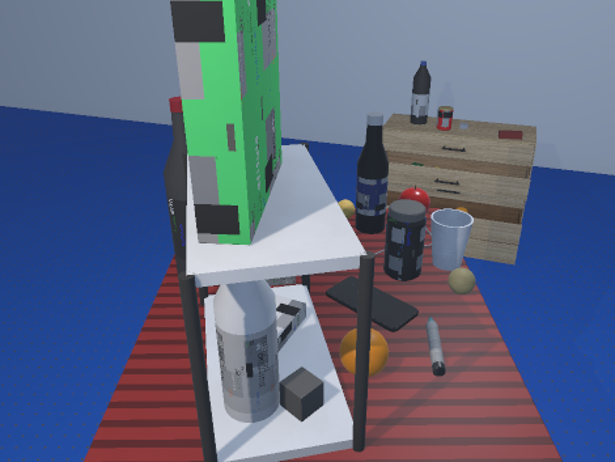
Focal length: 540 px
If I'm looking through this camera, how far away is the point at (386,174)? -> 100.3 centimeters
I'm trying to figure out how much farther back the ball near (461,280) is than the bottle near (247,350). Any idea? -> 26.7 centimeters
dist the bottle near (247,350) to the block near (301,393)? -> 9.1 centimeters
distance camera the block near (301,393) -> 61.7 centimeters
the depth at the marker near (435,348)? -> 73.1 centimeters
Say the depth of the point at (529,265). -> 260.5 centimeters
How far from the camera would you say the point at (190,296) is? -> 46.9 centimeters
